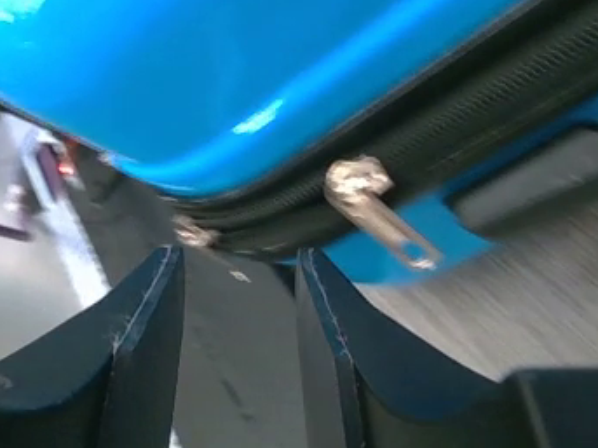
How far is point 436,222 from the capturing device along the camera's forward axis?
0.687 feet

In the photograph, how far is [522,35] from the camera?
160mm

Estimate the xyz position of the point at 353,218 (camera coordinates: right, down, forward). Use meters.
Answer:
(0.015, -0.002, 0.190)

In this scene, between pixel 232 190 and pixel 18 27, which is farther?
pixel 232 190

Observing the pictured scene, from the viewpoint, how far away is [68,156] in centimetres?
52.6

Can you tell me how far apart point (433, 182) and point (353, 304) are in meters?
0.09

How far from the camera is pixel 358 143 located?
0.596ft

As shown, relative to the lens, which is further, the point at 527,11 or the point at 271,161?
the point at 271,161

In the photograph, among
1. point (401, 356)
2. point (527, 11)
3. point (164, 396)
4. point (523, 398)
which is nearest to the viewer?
point (523, 398)

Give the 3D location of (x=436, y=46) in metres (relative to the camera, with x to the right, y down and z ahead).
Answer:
(0.033, -0.043, 0.164)

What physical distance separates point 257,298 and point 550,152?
0.21 m

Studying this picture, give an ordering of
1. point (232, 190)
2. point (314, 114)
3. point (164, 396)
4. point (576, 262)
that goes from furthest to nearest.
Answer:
point (576, 262) > point (232, 190) > point (314, 114) > point (164, 396)

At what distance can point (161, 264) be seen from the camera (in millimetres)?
127

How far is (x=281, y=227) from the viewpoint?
202 millimetres

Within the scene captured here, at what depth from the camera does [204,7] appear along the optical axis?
14.9 centimetres

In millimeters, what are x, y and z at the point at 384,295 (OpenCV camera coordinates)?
(39, 32, 320)

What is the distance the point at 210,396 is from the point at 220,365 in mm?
17

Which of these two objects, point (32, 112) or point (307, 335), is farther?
point (32, 112)

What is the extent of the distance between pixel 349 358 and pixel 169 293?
0.04m

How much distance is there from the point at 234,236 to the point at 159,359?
0.10m

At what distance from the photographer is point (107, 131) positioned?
176 millimetres

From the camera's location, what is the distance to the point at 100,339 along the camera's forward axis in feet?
0.30
